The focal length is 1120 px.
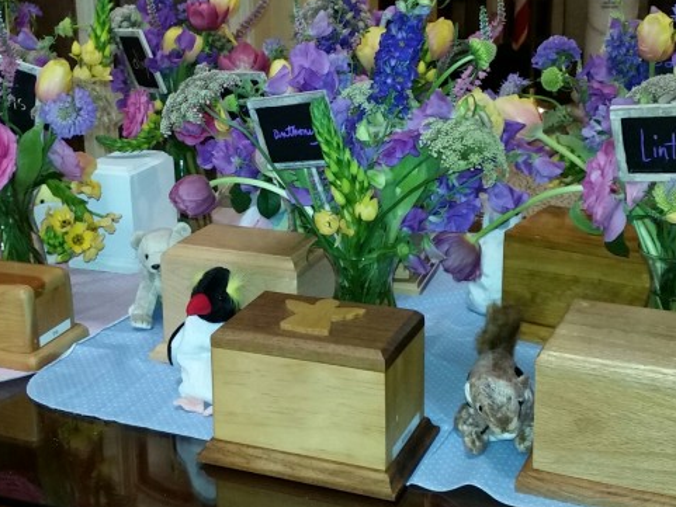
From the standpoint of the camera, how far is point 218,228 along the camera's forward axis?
4.66ft

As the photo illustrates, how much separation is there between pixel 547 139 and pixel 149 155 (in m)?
0.76

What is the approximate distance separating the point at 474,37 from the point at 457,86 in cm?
11

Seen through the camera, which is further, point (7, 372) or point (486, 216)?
point (486, 216)

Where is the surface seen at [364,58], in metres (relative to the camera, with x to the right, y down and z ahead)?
(0.03, -0.23, 1.34)

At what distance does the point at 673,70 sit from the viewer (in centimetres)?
128

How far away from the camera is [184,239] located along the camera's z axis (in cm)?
139

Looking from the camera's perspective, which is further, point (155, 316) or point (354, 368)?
point (155, 316)

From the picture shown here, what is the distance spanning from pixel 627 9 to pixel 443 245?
4.60 meters

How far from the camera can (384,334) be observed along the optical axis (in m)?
1.08

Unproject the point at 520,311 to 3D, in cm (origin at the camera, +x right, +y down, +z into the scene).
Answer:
(21, 7, 134)

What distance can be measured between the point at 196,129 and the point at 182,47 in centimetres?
32

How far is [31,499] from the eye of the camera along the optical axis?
1.08 metres

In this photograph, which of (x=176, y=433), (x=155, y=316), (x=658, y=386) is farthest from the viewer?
(x=155, y=316)

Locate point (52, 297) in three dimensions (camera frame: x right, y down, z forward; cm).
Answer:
(-35, 5, 138)

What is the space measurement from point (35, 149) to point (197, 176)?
210 mm

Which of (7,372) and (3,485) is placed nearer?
(3,485)

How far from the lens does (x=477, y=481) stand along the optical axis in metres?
1.10

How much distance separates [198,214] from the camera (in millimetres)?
1476

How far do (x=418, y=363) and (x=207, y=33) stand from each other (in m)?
0.77

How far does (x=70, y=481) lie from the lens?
111 centimetres

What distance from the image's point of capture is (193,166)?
170 centimetres

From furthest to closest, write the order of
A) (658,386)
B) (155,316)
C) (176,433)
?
(155,316) → (176,433) → (658,386)
